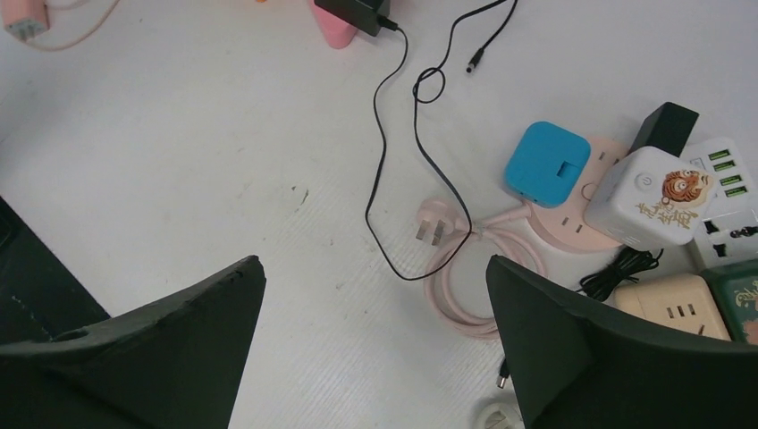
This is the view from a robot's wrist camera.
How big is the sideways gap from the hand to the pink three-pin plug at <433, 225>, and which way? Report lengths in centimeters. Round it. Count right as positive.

5

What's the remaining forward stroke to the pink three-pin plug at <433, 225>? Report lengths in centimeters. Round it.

14

